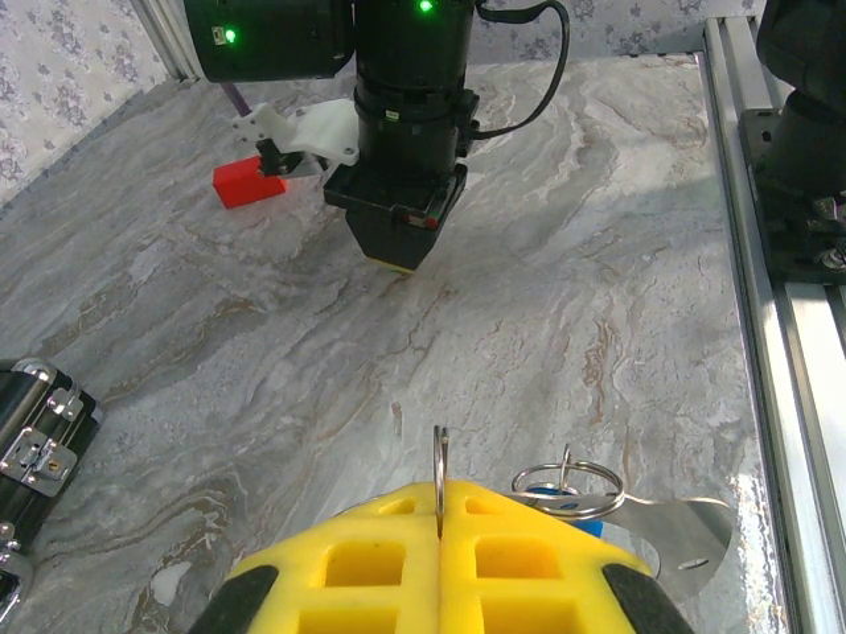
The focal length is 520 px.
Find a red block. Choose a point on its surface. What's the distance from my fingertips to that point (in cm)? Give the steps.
Where the fingertips would meet: at (436, 512), depth ≈ 9.3 cm
Red block: at (239, 181), depth ≈ 47.5 cm
Ahead = object depth − fingertip depth = 47.5 − 9.3 = 38.2 cm
Right of the fingertips ≈ -17.5 cm
Down from the fingertips ≈ -16.0 cm
Total distance = √(ahead² + right² + down²) = √(38.2² + (-17.5)² + (-16.0)²) = 45.0 cm
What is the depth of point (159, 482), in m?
0.31
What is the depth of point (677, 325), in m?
0.32
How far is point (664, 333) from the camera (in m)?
0.32
